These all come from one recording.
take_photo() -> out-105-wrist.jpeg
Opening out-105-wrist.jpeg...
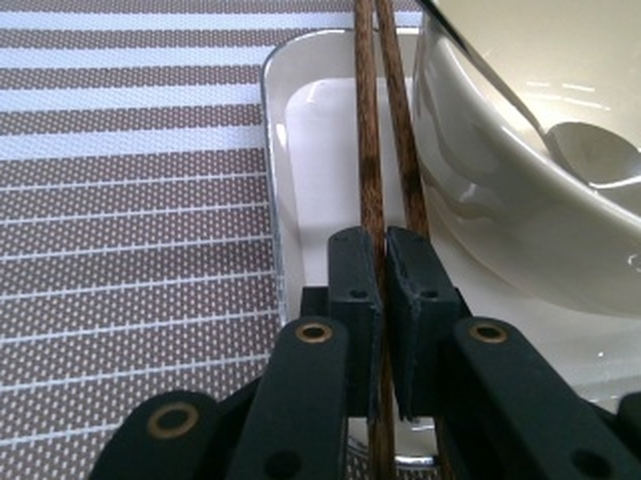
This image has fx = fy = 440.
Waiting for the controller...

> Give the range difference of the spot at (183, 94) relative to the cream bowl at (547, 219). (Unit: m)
Approximately 0.087 meters.
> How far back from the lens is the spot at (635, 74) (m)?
Approximately 0.143 meters.
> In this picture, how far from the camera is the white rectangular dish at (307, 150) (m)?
Approximately 0.157 meters.
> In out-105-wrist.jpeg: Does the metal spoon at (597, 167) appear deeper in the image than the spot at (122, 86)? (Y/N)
N.
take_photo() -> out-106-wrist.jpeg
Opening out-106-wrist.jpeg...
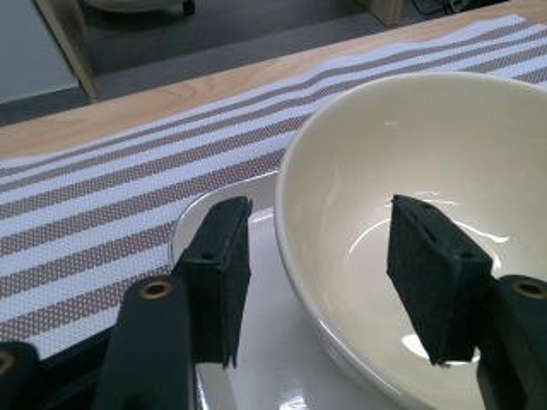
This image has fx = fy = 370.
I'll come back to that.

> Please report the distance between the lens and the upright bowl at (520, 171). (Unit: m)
Approximately 0.141 meters.
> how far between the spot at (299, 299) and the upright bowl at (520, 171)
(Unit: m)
Approximately 0.110 meters.
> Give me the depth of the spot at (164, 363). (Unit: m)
Approximately 0.053 meters.
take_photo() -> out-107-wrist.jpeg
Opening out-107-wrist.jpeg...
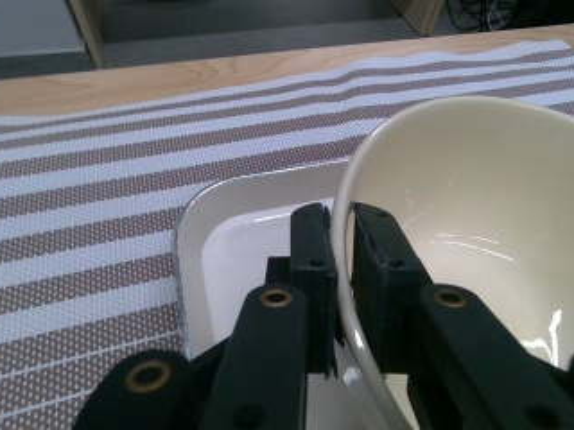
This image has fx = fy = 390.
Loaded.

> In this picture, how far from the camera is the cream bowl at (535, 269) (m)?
Approximately 0.154 meters.
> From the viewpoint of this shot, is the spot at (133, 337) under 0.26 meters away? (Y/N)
Y.
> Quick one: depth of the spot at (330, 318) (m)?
Approximately 0.077 meters.
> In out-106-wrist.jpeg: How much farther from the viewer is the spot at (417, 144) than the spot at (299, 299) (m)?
Approximately 0.058 meters.
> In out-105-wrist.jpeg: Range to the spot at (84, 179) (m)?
Approximately 0.145 meters.
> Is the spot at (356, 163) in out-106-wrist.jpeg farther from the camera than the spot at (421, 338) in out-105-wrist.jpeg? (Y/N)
Y.
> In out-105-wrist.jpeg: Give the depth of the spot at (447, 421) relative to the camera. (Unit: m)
Approximately 0.076 meters.
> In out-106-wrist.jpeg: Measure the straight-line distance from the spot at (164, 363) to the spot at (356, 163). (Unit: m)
Approximately 0.107 meters.
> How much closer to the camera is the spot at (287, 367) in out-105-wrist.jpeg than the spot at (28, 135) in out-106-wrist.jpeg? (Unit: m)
0.197 meters.
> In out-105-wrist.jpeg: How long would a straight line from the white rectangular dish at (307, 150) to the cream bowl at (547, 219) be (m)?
Approximately 0.094 meters.
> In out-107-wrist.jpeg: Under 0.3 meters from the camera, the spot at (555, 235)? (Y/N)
Y.
